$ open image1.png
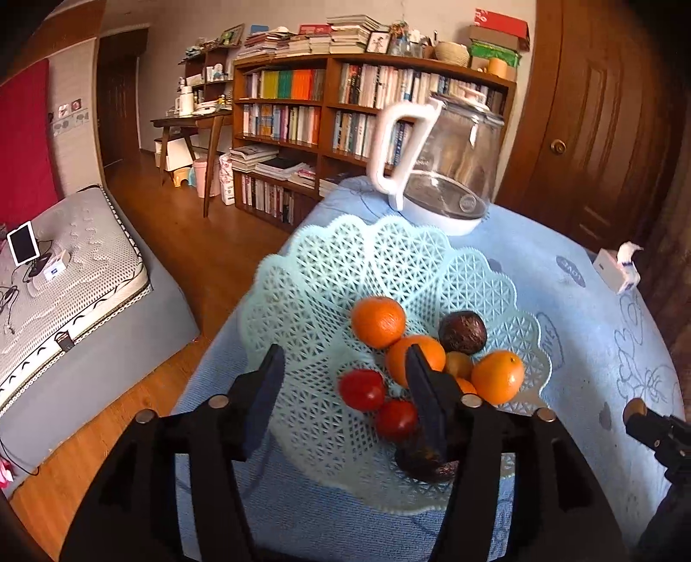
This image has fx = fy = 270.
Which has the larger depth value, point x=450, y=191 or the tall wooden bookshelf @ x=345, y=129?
the tall wooden bookshelf @ x=345, y=129

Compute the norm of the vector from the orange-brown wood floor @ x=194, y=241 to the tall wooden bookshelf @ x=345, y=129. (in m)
Just about 1.15 meters.

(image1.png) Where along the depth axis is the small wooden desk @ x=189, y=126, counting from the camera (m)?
Roughly 1.37 meters from the viewpoint.

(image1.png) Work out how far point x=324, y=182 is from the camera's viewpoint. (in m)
1.35 meters.

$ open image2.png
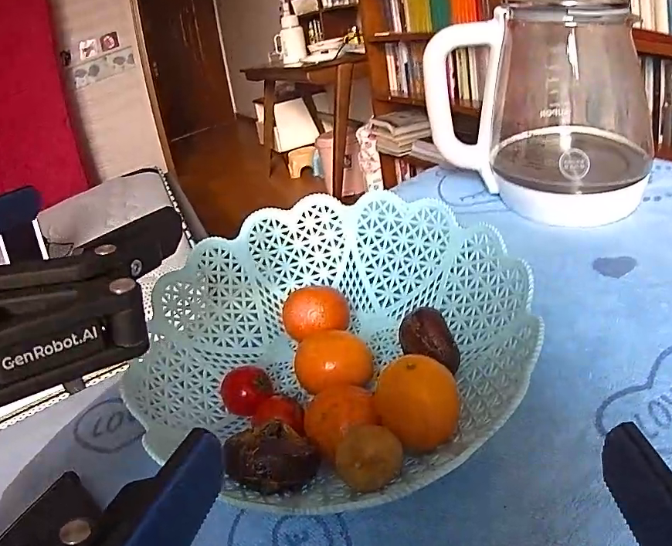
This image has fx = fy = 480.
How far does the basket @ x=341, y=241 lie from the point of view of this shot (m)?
Looks like 0.32 meters.

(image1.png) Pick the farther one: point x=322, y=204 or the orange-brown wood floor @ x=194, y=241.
The orange-brown wood floor @ x=194, y=241 is more distant.

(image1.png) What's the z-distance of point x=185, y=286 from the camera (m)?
The camera is 1.22 meters from point x=185, y=286.

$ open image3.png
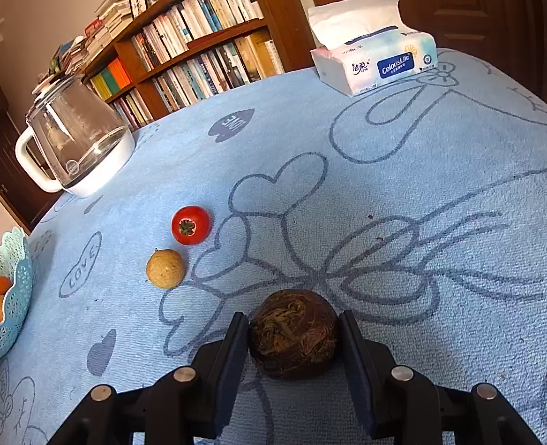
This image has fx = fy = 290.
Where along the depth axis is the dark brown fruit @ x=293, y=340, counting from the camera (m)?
Looks like 0.10 meters.

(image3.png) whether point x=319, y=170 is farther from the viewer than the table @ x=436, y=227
yes

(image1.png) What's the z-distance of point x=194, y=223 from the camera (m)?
I'd say 1.68 meters.

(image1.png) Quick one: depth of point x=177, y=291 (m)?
Estimated at 0.82 meters.

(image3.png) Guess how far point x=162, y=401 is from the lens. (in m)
Close to 0.06 meters.

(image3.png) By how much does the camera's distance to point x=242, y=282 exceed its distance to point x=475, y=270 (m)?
I'd say 0.05 meters.

